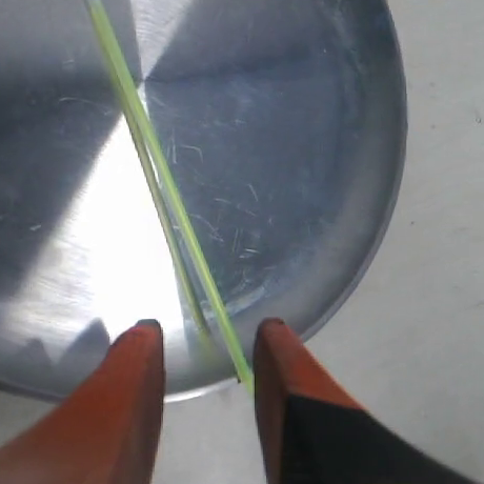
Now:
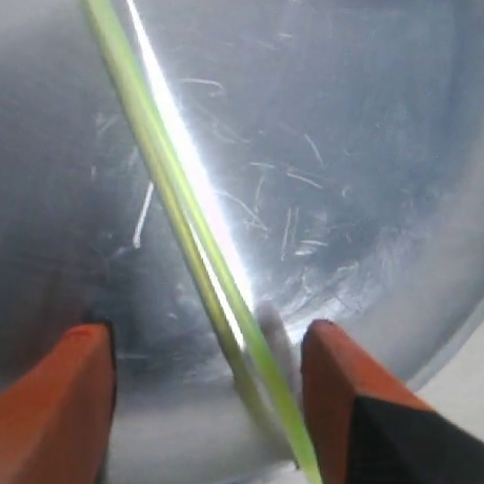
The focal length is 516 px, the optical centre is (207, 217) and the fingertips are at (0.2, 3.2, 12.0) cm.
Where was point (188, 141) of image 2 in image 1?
[178, 185]
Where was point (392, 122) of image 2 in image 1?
[300, 178]
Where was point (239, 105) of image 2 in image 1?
[210, 163]
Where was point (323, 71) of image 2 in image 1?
[261, 144]
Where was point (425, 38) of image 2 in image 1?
[321, 127]
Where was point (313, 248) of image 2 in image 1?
[250, 254]
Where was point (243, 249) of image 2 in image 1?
[207, 253]
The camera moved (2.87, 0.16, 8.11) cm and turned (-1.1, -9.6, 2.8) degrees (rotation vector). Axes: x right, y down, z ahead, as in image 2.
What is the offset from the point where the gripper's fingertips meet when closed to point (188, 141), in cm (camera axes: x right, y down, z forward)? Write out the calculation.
Same point in image 1: (178, 185)
Lens distortion: small
Corrected for the turn = (178, 185) rotated by (1.1, 9.6, -2.8) degrees = (263, 174)
Parallax in x = 263 - 188 = 75 px
Pixels from centre = 263 - 207 = 56 px
Depth = (focal length · move right - pixels from centre · move ahead) / parallax = (516 · 2.87 - 56 · 8.11) / 75 = (1480.92 - 454.16) / 75 = 1026.76 / 75 = 13.7 cm
Right of the camera = (x - centre x) · depth / focal length = (188 - 207) · 13.7 / 516 = -0.5 cm
Down from the camera = (y - centre y) · depth / focal length = (141 - 217) · 13.7 / 516 = -2.0 cm
From the fingertips = (right, down, depth) - fingertips = (-0.5, -2.0, 13.7) - (0.2, 3.2, 12.0) = (-0.7, -5.2, 1.7) cm
Between the fingers? no
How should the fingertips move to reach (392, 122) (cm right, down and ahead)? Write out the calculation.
Same point in image 1: (300, 178)
Lens distortion: small
Corrected for the turn = (300, 178) rotated by (1.1, 9.6, -2.8) degrees = (391, 159)
Parallax in y = 159 - 122 = 37 px
Pixels from centre = 159 - 217 = -58 px
Depth = (focal length · move down - pixels from centre · move ahead) / parallax = (516 · 0.16 - (-58) · 8.11) / 37 = (82.56 - (-470.38)) / 37 = 552.94 / 37 = 14.9 cm
Right of the camera = (x - centre x) · depth / focal length = (392 - 207) · 14.9 / 516 = 5.3 cm
Down from the camera = (y - centre y) · depth / focal length = (122 - 217) · 14.9 / 516 = -2.7 cm
From the fingertips = (right, down, depth) - fingertips = (5.3, -2.7, 14.9) - (0.2, 3.2, 12.0) = (5.1, -5.9, 2.9) cm
Between the fingers? no
